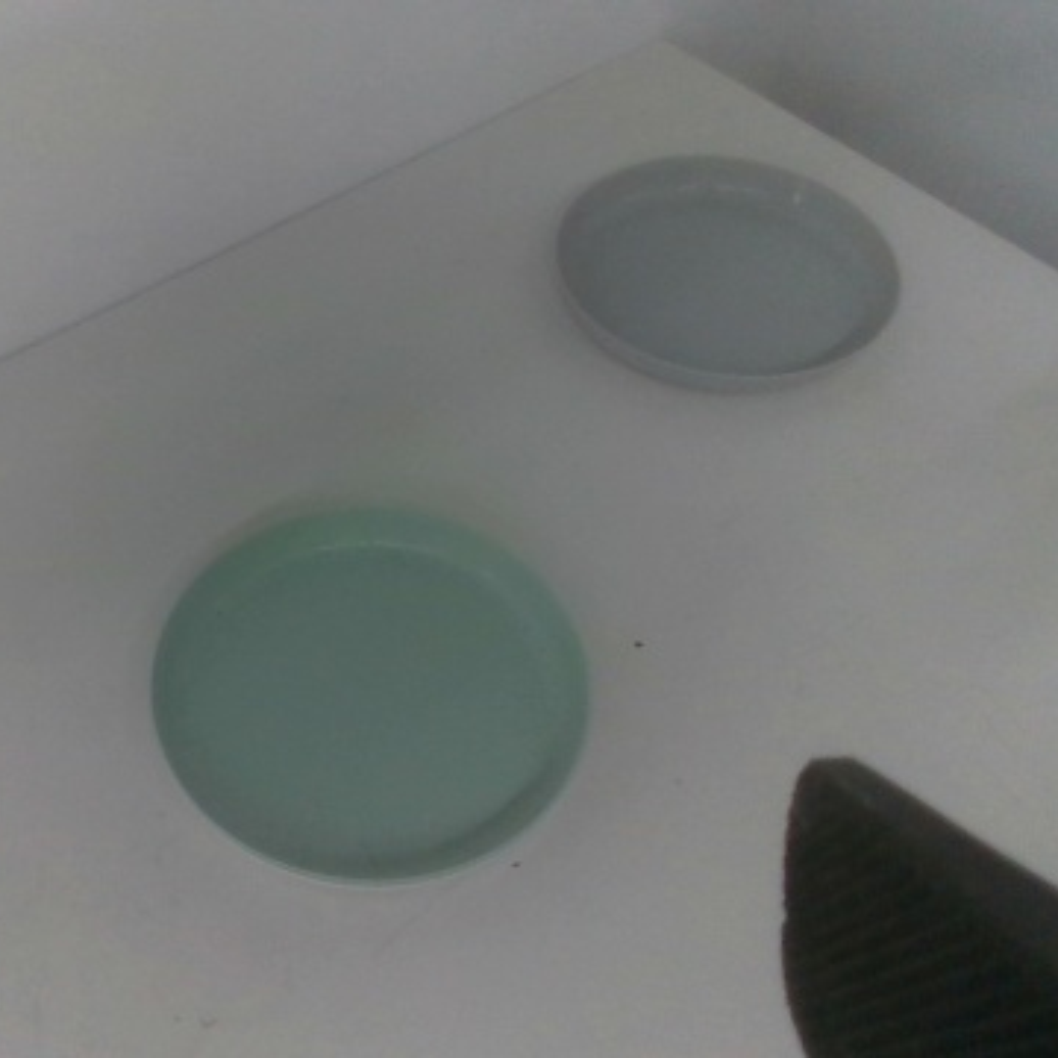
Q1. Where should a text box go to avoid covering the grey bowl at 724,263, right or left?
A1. left

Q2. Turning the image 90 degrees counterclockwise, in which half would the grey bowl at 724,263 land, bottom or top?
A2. top

